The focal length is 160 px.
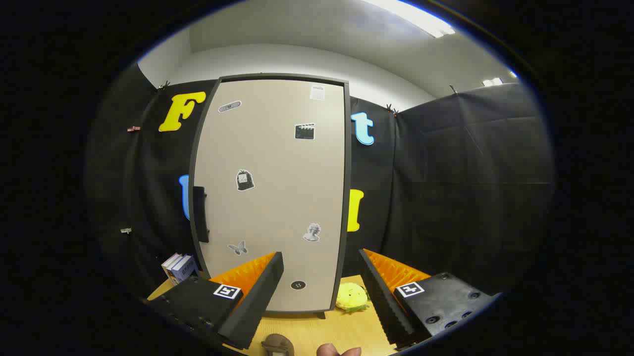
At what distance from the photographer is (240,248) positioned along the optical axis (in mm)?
267

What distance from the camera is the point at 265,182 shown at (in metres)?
0.277

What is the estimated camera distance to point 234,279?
0.082m

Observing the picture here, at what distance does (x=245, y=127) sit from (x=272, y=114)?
6.0 centimetres

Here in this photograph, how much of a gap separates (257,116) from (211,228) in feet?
0.877

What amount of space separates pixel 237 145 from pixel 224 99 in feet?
0.449

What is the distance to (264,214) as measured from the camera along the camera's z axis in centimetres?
27.7

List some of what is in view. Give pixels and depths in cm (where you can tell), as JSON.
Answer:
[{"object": "brown shoe", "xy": [277, 344]}, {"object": "bench", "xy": [317, 329]}, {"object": "shoe cabinet", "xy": [271, 193], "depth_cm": 27.9}, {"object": "yellow toy", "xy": [351, 297]}]

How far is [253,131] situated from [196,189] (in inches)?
6.74

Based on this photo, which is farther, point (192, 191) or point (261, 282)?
point (192, 191)

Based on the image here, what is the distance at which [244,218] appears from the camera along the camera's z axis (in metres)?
0.270

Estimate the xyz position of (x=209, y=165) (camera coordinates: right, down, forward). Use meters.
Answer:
(-0.211, -0.042, 0.256)

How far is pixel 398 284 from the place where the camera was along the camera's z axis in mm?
74

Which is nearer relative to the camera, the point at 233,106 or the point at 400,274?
the point at 400,274

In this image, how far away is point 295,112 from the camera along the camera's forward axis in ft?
0.940

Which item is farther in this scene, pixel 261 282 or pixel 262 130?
pixel 262 130

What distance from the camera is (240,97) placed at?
26.3 cm

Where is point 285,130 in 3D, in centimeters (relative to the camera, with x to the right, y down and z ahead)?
(-6.6, -11.5, 28.3)
